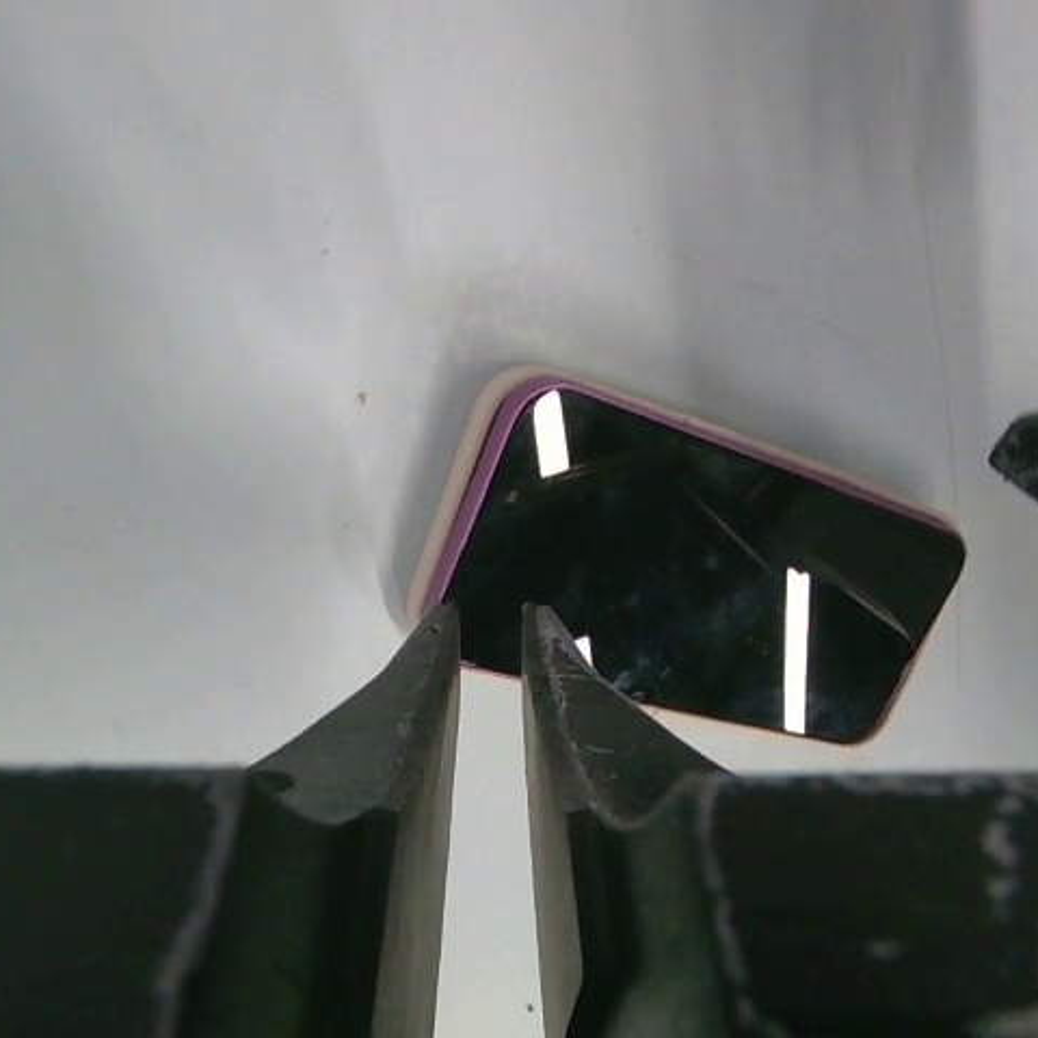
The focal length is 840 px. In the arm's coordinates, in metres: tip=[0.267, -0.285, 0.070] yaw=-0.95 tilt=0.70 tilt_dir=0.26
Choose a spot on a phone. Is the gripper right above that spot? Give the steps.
Phone: at (744, 584)
Where the gripper would land: (423, 538)
Error right in the picture ~ 0.083 m
Error up in the picture ~ -0.018 m
Picture right, in the arm's axes = (cos(yaw), sin(yaw)) = (cos(-0.95), sin(-0.95)) = (0.582, -0.813)
Picture up, in the arm's axes = (-sin(yaw), cos(yaw)) = (0.813, 0.582)
Move = error right * picture right + error up * picture up = 0.083 * (0.582, -0.813) + (-0.018) * (0.813, 0.582) = (0.034, -0.078) m
New position = tip + move = (0.267, -0.285) + (0.034, -0.078) = (0.301, -0.363) m
Distance to move = sqrt(0.034**2 + (-0.078)**2) = 0.085 m
Lined up (within 0.02 m)? 0.085 >= 0.02, so no
